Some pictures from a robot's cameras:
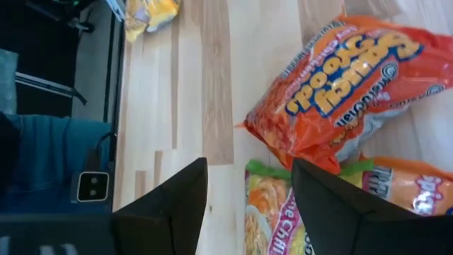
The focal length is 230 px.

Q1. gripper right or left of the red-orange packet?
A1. Left

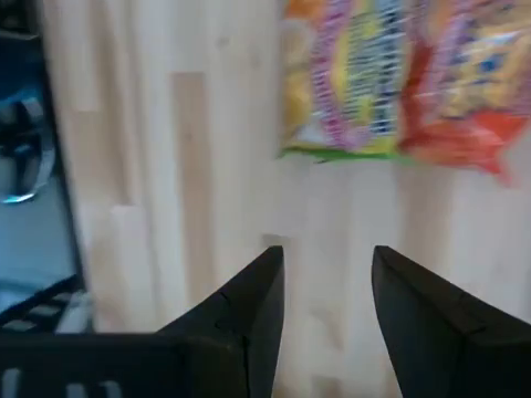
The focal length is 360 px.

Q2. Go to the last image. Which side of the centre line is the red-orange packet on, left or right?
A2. Right

